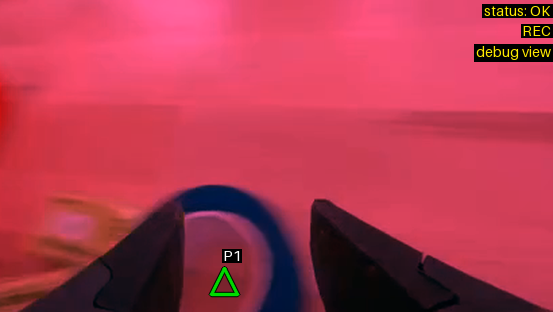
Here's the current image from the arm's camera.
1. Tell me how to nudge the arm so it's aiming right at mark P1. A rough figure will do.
left by 7 millimeters and down by 46 millimeters
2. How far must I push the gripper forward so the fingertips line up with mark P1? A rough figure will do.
about 38 millimeters
